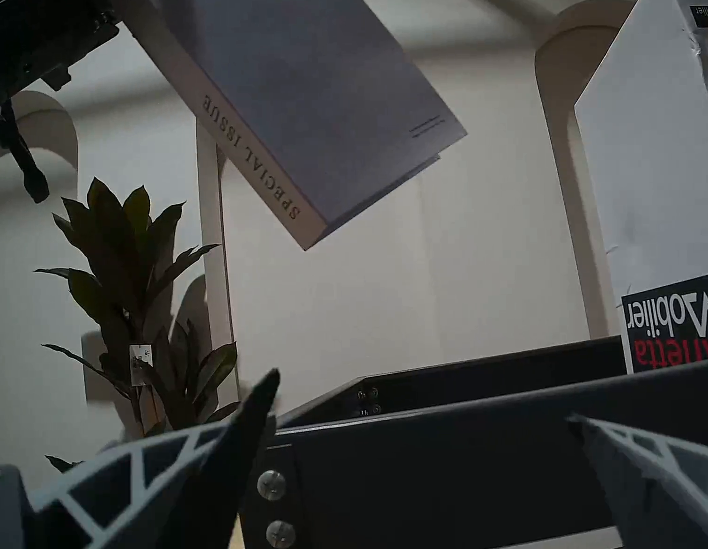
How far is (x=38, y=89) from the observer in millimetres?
1855

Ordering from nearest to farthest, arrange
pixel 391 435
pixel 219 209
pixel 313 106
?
pixel 391 435 < pixel 313 106 < pixel 219 209

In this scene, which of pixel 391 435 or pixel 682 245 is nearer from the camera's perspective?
pixel 391 435

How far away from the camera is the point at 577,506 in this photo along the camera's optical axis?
6.21 inches

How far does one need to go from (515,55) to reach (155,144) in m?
1.395

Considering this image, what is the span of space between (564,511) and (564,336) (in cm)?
145.9

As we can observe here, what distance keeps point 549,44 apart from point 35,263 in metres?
2.388

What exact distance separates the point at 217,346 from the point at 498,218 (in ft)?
3.557

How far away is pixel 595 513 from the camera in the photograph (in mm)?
156

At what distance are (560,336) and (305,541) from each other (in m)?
1.486

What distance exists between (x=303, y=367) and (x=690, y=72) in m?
1.650

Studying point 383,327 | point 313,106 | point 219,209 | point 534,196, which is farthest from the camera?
point 219,209

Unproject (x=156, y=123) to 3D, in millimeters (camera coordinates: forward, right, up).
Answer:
(1758, -750, 566)

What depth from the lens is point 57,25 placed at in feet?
0.821

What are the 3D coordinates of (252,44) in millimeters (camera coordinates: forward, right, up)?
(294, -67, 147)

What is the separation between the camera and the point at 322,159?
286mm

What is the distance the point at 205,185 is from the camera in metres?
1.759

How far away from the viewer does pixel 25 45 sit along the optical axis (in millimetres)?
238

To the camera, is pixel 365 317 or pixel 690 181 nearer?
pixel 690 181

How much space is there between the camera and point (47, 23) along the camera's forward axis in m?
0.243

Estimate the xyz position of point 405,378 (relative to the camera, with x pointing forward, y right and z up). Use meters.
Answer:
(0.511, 0.056, -0.118)

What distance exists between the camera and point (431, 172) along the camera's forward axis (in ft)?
5.298

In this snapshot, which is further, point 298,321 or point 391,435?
point 298,321
